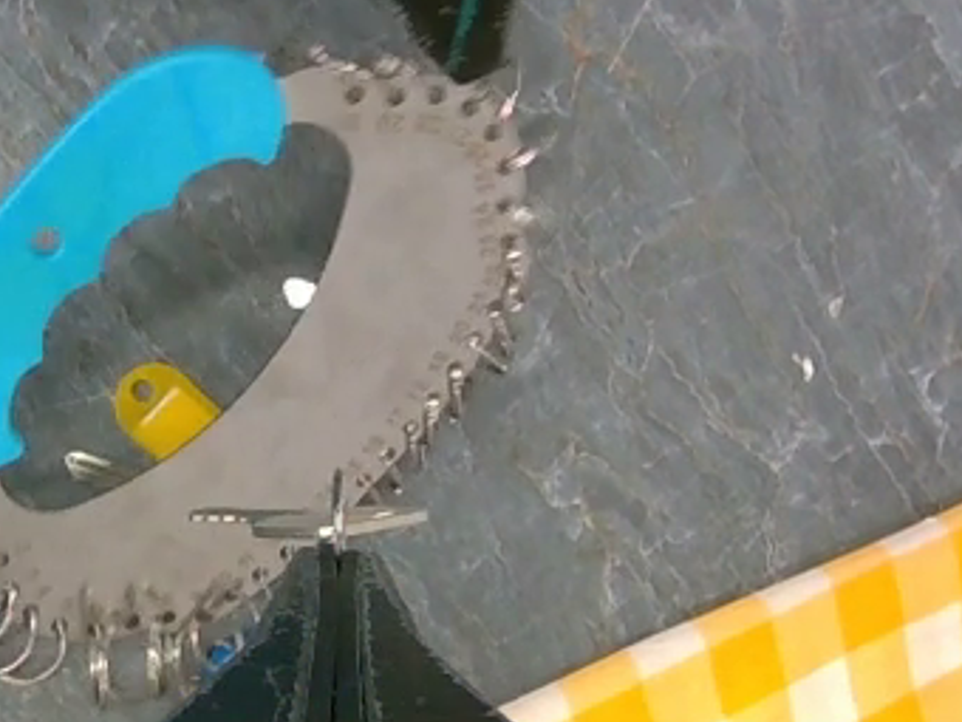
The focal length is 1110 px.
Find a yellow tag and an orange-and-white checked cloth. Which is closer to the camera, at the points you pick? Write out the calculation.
Yellow tag: at (162, 406), depth ≈ 30.1 cm
Orange-and-white checked cloth: at (940, 652), depth ≈ 38.5 cm
Compare the depths: 30.1 < 38.5
Closer to the camera: yellow tag
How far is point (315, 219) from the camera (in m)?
0.319
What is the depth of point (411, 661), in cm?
10.5
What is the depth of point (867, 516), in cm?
38.6
